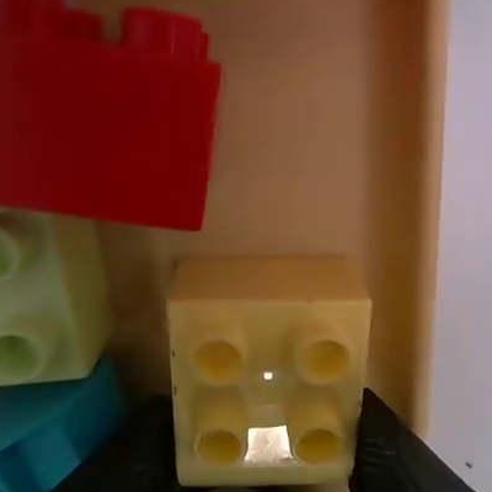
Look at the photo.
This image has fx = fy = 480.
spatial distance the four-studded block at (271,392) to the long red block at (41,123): 5.2 cm
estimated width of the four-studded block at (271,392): 3.1 cm
